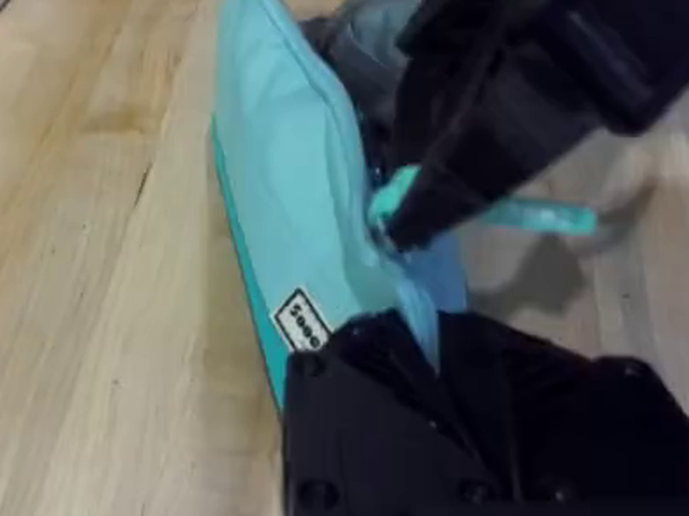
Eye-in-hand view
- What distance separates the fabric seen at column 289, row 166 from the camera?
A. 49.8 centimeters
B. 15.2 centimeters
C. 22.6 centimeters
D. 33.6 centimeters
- C
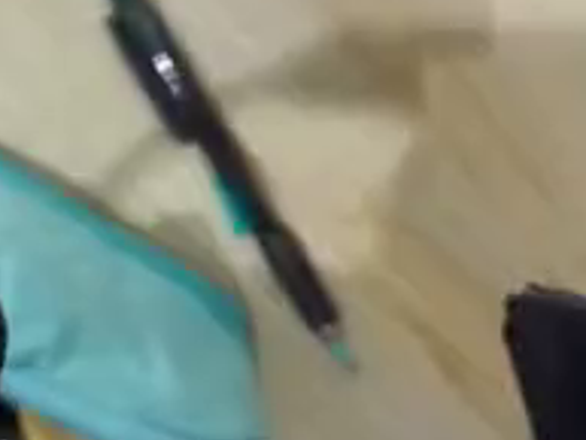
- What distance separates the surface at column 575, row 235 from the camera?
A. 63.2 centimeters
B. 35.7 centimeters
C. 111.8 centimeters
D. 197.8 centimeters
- B
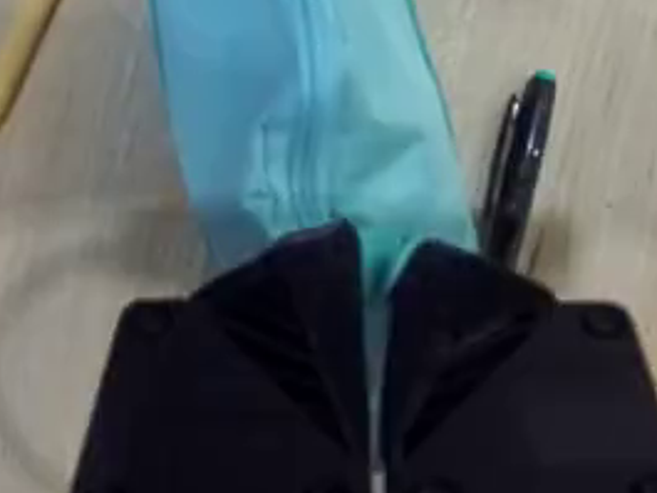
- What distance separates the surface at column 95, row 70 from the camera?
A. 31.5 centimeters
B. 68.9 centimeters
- A
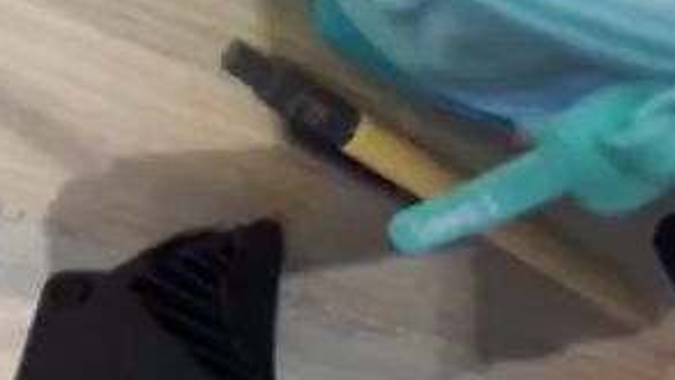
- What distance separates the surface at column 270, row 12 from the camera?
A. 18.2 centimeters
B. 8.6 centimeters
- A
